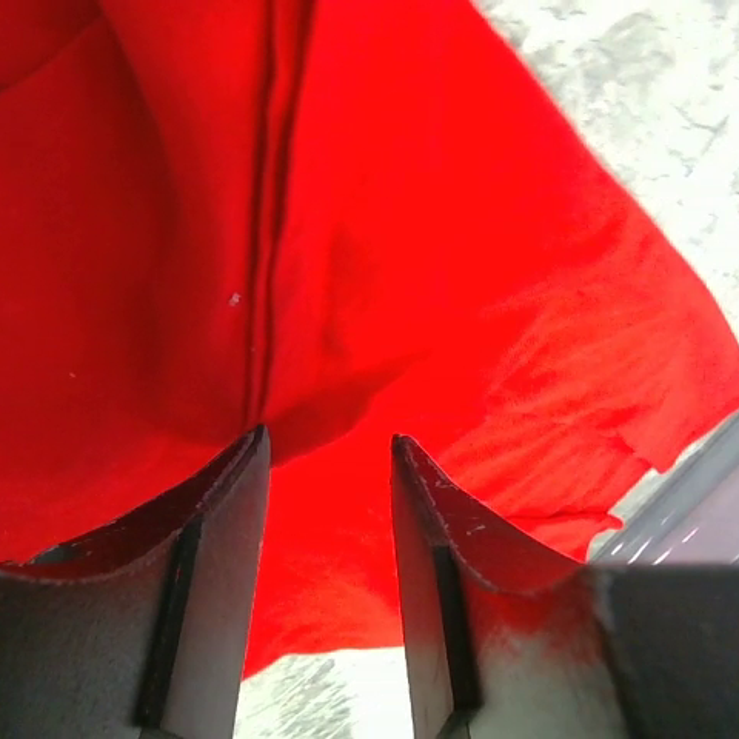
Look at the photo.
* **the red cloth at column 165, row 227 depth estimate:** 121 millimeters
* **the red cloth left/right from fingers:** 32 millimeters to the left
